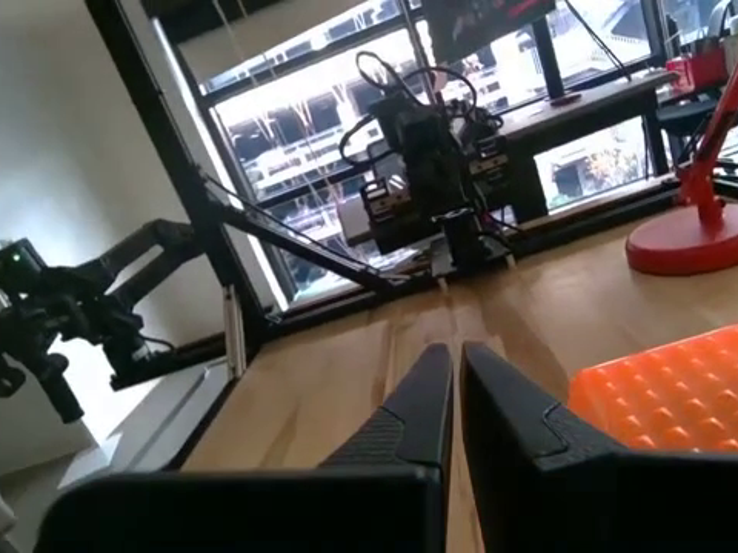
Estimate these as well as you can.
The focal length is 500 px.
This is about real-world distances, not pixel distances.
How much distance lies between the point at [103, 108] and the point at [354, 369], point to point?
Answer:
About 3526 mm.
Depth to the point at [26, 291], please.
Answer:
About 752 mm.
I want to know how far the point at [354, 369] is from the camera.
Answer:
About 594 mm.
Looking at this photo, is the point at [723, 185] farther from the camera than the point at [116, 143]?
Answer:
Nope.
Estimate how far from the lens the point at [31, 200] is.
Answer:
About 2858 mm.
